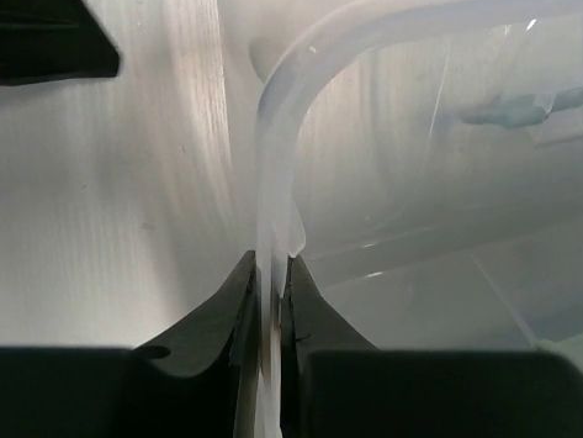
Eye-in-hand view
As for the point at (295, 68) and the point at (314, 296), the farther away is the point at (295, 68).
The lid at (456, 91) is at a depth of 12.1 inches.
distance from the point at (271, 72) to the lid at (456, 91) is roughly 4.8 inches
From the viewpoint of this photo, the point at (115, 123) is 10.4 inches away.
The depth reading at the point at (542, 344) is 13.4 inches.
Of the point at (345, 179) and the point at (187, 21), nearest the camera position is the point at (187, 21).
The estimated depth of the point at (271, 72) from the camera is 11.0 inches.
